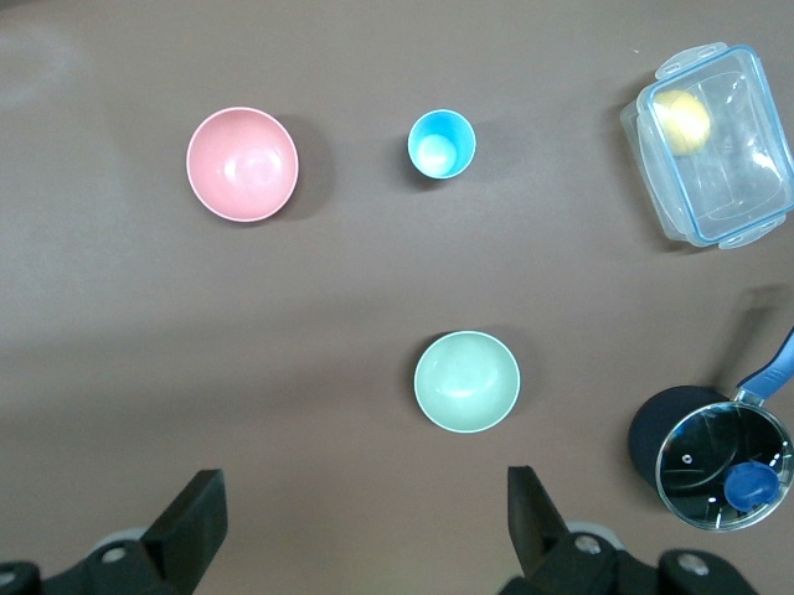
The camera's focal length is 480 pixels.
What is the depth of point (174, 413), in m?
0.669
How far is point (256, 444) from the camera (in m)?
0.675
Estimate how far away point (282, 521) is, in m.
0.691
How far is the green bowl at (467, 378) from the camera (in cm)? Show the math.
True size ≈ 13.9 cm
Opposite edges: (414, 381), (519, 381)
Size in the image = 519 − 414 = 105 px
Distance from the camera = focal length × true size / size in the image = 480 × 13.9 / 105 = 63.5 cm
